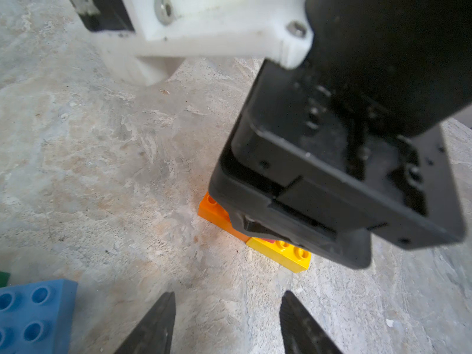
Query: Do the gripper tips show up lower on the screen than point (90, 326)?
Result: no
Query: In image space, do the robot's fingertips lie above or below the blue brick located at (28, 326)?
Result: above
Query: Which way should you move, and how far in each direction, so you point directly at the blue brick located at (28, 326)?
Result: left 10.7 cm / down 2.3 cm
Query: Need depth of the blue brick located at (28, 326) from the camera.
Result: ~10.6 cm
